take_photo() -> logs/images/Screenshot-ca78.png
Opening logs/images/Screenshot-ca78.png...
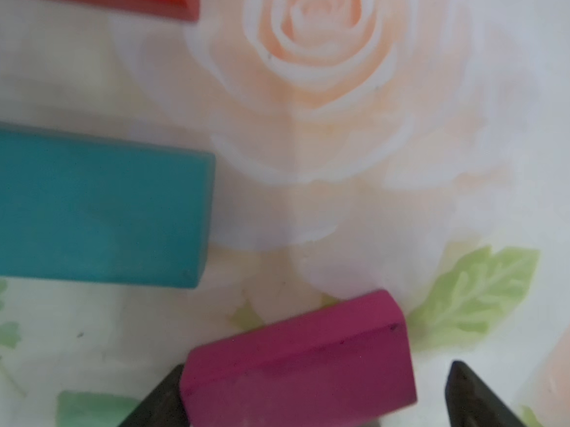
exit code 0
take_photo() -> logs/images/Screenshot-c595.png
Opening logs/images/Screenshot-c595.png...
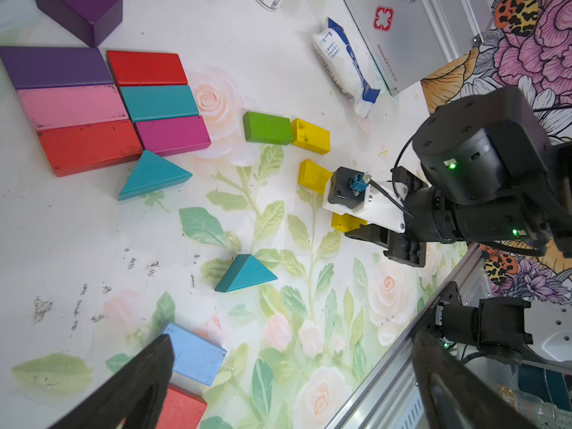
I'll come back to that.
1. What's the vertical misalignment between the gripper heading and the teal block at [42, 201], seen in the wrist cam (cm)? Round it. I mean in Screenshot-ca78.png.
6 cm up.
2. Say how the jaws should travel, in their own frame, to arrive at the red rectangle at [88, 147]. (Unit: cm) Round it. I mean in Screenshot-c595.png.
16 cm left, then 4 cm up, then 13 cm forward.
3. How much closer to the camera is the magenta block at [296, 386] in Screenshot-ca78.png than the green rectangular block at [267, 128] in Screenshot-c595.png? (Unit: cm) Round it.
21 cm.
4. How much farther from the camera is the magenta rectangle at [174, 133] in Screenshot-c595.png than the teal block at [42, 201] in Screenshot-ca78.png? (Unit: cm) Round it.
16 cm.
